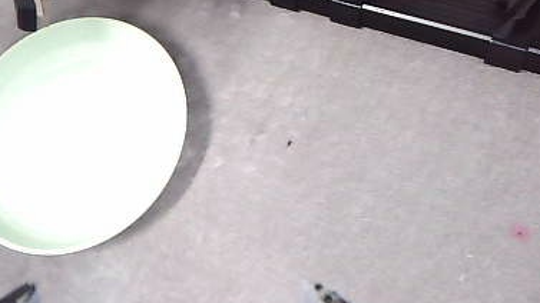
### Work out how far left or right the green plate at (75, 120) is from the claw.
From here, 88 millimeters left.

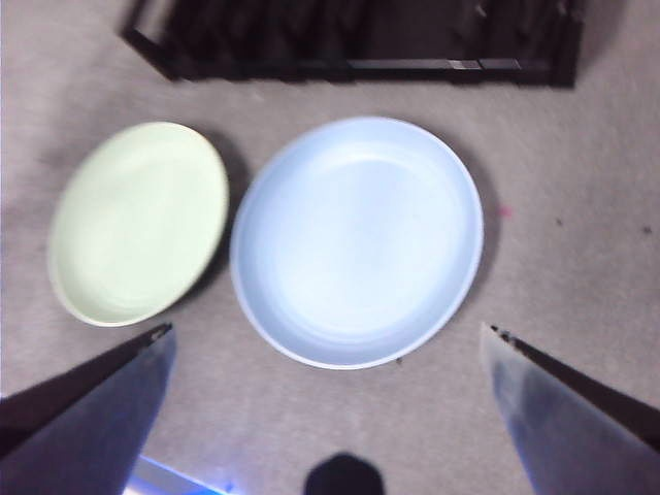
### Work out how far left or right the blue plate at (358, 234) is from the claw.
From here, 17 millimeters right.

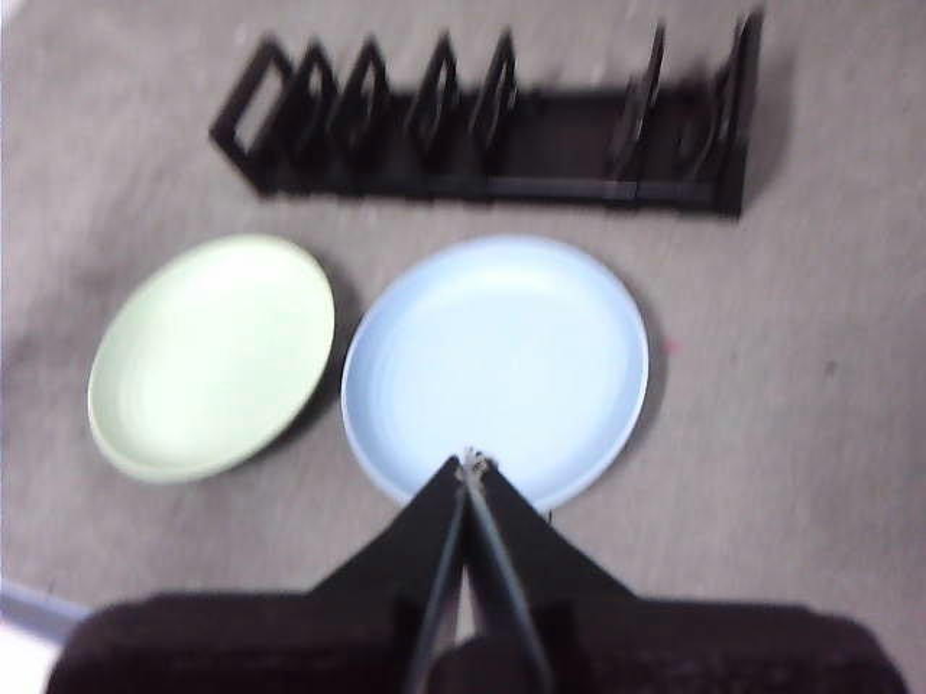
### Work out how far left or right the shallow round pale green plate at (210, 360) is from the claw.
From here, 203 millimeters left.

